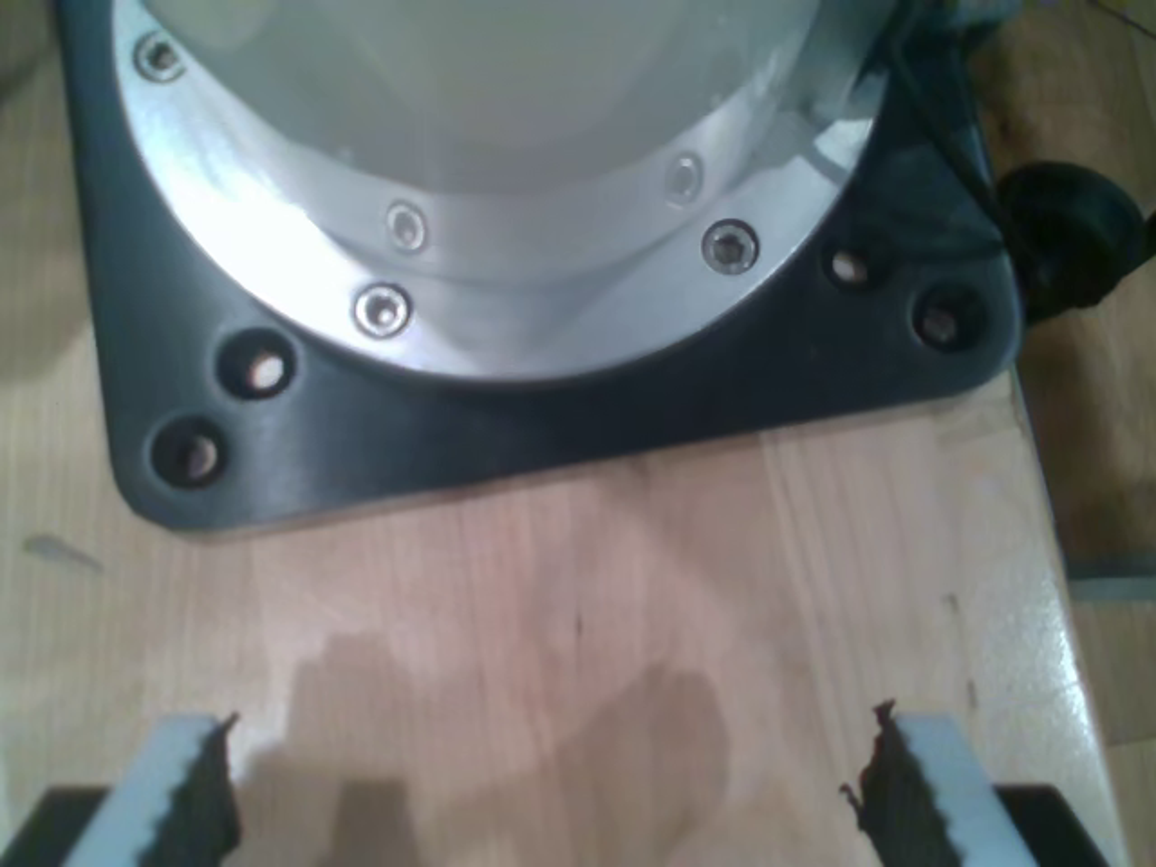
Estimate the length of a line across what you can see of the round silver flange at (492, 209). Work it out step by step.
Actual size ≈ 10.1 cm
Opposite edges: (150, 173), (802, 243)
Size in the image = √((802 - 150)² + (243 - 173)²) = 656 px
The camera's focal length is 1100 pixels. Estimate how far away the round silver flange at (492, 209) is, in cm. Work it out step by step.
Depth = focal length × actual size / size in the image = 1100 × 10.1 / 656 = 16.9 cm
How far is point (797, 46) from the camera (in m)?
0.145
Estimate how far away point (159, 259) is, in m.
0.178
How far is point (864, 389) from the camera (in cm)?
17.8
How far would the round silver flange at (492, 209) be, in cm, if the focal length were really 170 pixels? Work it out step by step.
Depth = focal length × actual size / size in the image = 170 × 10.1 / 656 = 2.6 cm
